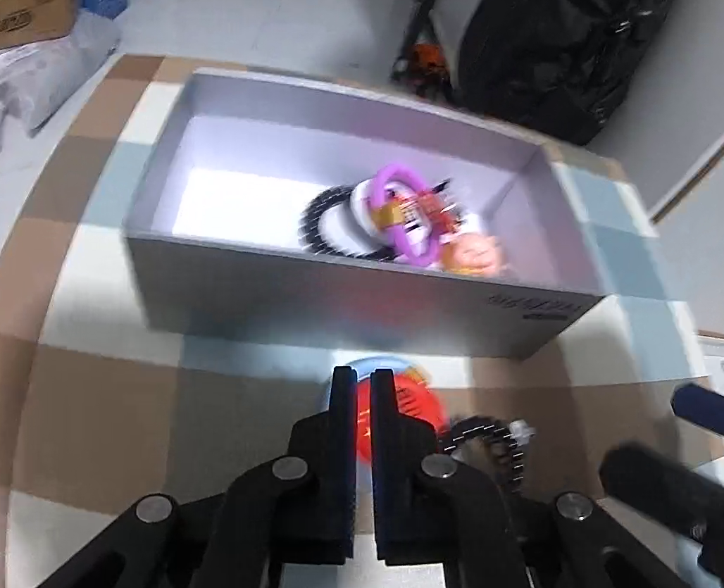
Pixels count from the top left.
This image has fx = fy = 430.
Q1. What's the z-distance of the open grey box @ (360, 294) from the camera? Tell me briefly.
A1. About 143 millimeters from the camera.

Q2. Looking at this photo, is the black bag @ (579, 8) farther from the camera than the surface at (572, 458)? Reply YES or NO.
A2. YES.

Q3. How far off is the open grey box @ (360, 294) from the surface at (426, 236)? Tell me briefly.
A3. approx 84 millimeters

Q4. Judging from the image, how far is the surface at (381, 10) from the black bag @ (579, 8)? Tell me briefly.
A4. Looks like 1217 millimeters.

